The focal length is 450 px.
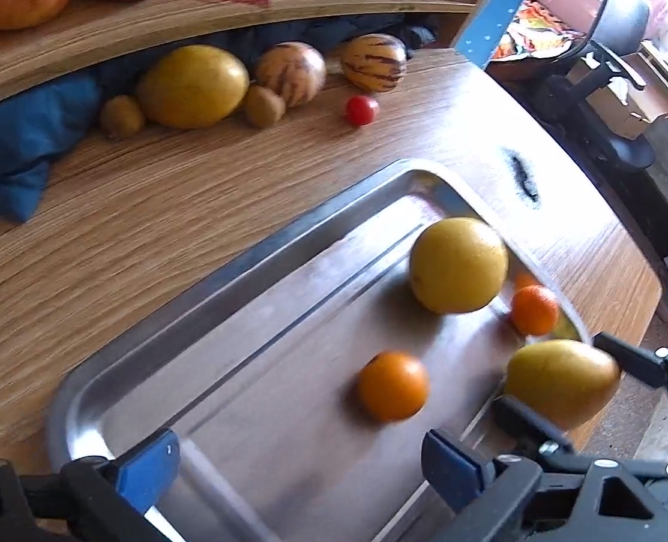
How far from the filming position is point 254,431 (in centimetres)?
19.7

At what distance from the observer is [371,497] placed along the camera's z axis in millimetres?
198

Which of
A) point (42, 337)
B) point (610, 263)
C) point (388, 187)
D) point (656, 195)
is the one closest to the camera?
point (42, 337)

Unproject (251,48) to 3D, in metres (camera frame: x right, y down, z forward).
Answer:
(-0.057, -0.167, 0.297)

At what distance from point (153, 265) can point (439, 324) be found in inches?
6.59

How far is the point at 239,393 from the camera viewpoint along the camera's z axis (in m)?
0.203

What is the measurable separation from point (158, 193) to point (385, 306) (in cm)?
14.8

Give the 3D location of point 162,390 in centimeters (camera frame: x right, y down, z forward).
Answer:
(-7.9, 5.5, 19.0)

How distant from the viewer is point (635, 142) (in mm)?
1342

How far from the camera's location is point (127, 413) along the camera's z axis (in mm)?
179

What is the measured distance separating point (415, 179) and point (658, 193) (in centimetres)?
213.6

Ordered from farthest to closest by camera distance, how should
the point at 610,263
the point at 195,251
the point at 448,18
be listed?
the point at 448,18 → the point at 610,263 → the point at 195,251

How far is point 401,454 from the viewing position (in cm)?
21.5

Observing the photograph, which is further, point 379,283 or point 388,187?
point 388,187

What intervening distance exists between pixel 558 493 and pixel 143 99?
10.92 inches

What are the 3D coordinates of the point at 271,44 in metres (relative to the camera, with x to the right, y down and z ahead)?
(-0.044, -0.173, 0.304)

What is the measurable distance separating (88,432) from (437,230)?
203 mm

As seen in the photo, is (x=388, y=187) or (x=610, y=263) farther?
(x=610, y=263)

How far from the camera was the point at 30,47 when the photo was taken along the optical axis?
0.609 ft

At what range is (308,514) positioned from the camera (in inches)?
7.29

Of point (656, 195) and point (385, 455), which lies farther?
point (656, 195)

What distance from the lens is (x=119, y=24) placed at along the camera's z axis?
215 millimetres

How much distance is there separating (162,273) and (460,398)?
18.0 cm
